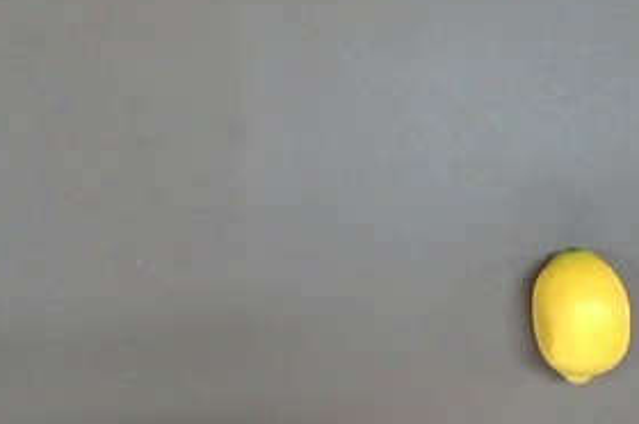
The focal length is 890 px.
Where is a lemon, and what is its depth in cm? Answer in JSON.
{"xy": [578, 299], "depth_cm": 58.1}
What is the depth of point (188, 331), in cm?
63.7
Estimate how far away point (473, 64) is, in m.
0.620
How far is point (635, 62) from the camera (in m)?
0.619
